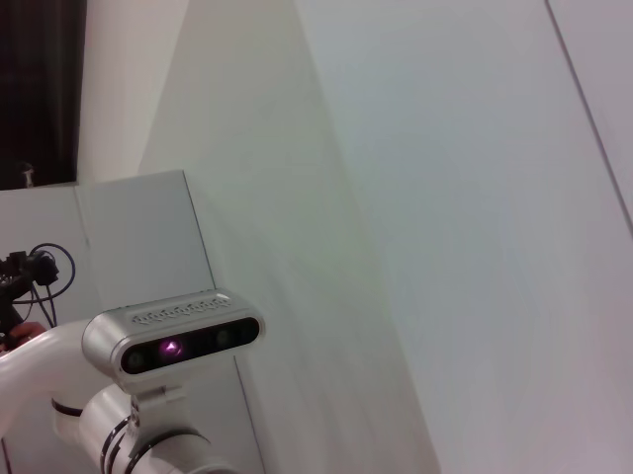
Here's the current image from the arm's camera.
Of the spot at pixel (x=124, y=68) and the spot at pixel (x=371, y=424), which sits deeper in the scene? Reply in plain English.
The spot at pixel (x=124, y=68), I'd say.
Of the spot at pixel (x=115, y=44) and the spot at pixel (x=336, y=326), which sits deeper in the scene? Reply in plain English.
The spot at pixel (x=115, y=44), I'd say.
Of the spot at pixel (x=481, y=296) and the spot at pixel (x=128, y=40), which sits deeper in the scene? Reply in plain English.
The spot at pixel (x=128, y=40), I'd say.
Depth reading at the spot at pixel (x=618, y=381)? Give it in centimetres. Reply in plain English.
It's roughly 54.1 cm from the lens.
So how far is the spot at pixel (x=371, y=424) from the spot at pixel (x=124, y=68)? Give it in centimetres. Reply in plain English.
169.2 cm
